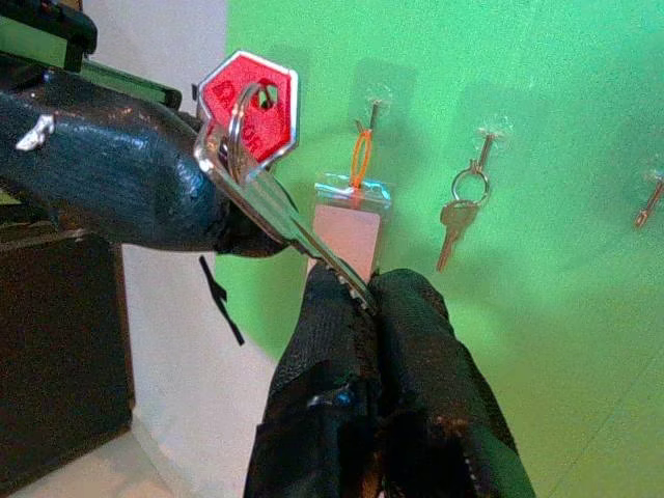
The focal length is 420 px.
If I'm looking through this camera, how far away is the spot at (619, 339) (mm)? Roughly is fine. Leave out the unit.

206

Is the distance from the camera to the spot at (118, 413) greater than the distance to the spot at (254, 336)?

yes

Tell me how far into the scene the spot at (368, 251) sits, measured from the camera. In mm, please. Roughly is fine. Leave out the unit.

293

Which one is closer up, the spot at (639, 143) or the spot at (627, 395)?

spot at (639, 143)

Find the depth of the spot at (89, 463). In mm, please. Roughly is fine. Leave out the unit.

851

